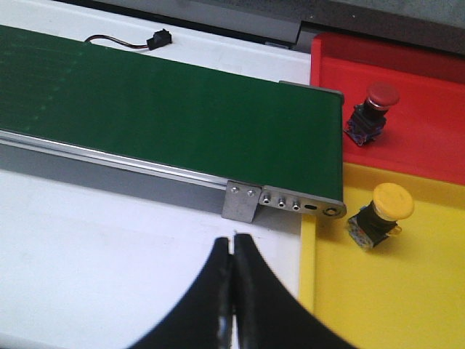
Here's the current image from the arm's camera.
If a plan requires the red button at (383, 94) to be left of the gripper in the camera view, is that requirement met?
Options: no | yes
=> no
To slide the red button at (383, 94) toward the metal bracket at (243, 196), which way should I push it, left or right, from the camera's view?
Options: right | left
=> left
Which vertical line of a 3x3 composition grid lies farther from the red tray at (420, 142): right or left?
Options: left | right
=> left
